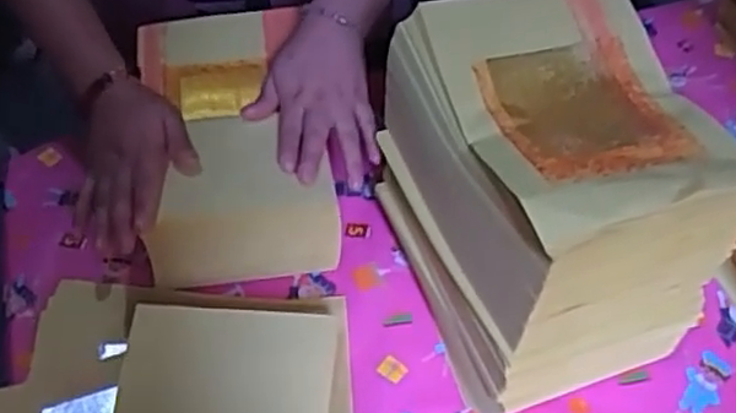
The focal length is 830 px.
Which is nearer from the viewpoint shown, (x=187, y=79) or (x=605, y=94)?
(x=605, y=94)

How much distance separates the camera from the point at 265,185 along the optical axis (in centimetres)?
66.2

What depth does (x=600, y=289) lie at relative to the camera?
1.778 feet

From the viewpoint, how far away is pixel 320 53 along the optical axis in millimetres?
703

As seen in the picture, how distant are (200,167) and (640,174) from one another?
34.4 centimetres

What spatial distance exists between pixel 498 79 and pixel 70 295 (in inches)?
15.96

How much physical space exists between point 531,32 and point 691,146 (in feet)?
0.47

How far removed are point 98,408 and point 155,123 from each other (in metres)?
0.23

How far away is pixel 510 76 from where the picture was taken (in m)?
0.59

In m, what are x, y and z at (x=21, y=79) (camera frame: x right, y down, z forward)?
(-0.728, -0.268, 1.739)

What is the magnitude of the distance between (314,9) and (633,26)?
10.61 inches

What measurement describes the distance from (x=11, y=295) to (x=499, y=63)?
18.01 inches

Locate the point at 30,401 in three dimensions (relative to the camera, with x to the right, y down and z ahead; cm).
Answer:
(-27.1, 15.6, 67.0)

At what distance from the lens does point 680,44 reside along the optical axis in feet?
2.90

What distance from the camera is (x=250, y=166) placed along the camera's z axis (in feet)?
2.21

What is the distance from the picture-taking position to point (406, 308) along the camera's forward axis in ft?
2.33

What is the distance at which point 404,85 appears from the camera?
63.2 cm

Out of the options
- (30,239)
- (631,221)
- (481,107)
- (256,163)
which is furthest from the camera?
(30,239)

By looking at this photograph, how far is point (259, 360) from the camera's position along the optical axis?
633mm

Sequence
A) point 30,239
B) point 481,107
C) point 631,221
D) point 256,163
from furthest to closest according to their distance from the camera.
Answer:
point 30,239 > point 256,163 > point 481,107 > point 631,221

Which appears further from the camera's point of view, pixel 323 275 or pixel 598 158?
pixel 323 275

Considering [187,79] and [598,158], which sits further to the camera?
[187,79]

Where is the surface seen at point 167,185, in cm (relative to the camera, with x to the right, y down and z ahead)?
(-16.2, -1.7, 67.2)
